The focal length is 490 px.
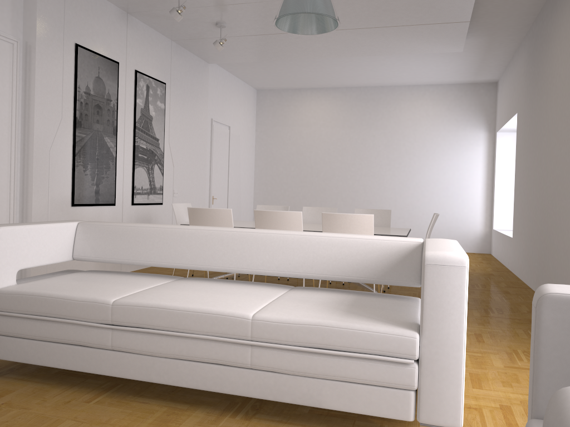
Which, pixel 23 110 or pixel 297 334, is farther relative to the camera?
pixel 23 110

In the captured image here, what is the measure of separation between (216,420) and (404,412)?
0.87 meters

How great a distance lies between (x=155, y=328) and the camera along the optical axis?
7.95ft

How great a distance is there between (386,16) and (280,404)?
16.6 feet

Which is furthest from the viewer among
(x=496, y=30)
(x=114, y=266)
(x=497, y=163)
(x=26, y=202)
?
(x=497, y=163)

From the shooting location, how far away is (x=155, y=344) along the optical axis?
2.42 metres

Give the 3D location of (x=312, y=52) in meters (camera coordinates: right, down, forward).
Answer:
(0.43, -2.36, 7.73)

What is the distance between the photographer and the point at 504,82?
9.11 m

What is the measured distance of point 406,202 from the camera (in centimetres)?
1056

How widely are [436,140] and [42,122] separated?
784 cm

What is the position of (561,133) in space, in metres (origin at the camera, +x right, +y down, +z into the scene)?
(2.81, -0.71, 5.03)

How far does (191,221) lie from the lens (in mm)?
4933

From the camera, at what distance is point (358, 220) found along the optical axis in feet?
14.5

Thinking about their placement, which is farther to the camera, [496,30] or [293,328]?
[496,30]

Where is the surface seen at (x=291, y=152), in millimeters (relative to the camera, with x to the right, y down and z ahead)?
(146, -1167, 11259)

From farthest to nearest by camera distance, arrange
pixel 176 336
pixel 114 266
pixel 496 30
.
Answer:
pixel 496 30
pixel 114 266
pixel 176 336

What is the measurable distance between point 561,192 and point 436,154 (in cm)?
552

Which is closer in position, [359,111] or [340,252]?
[340,252]

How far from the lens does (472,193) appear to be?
10.2 metres

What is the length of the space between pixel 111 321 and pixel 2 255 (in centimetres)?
80

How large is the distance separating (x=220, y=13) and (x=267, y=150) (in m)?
5.40

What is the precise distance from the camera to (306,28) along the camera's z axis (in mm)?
3596

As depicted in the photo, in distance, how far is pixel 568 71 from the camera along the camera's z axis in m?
4.86
